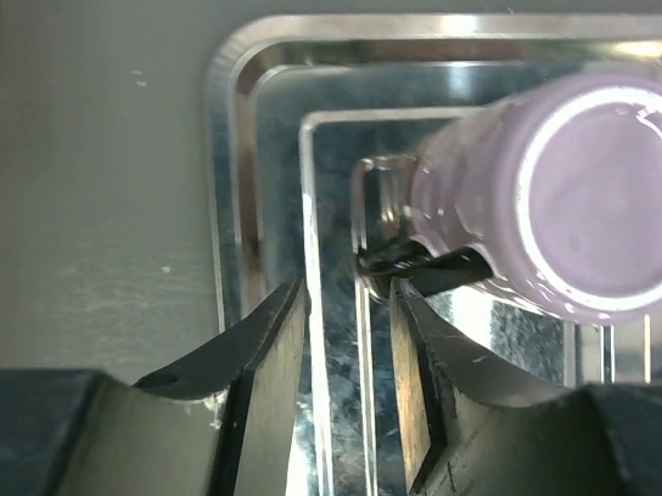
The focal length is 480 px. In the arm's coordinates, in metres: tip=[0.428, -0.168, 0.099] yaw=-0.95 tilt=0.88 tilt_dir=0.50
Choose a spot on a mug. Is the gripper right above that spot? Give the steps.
Mug: at (581, 181)
Spot straight below the gripper: (323, 271)
Offset right in the image ≈ 0.070 m
Offset up in the image ≈ 0.034 m
Image right, in the arm's axes = (cos(yaw), sin(yaw)) = (cos(-0.95), sin(-0.95)) = (0.582, -0.813)
Image up, in the arm's axes = (-sin(yaw), cos(yaw)) = (0.813, 0.582)
Move = offset right × image right + offset up × image up = 0.070 × (0.582, -0.813) + 0.034 × (0.813, 0.582) = (0.068, -0.037) m
New position = tip + move = (0.428, -0.168) + (0.068, -0.037) = (0.496, -0.205) m
Distance to move = √(0.068² + (-0.037)²) = 0.077 m
Lined up (within 0.02 m)? 0.077 ≥ 0.02, so no
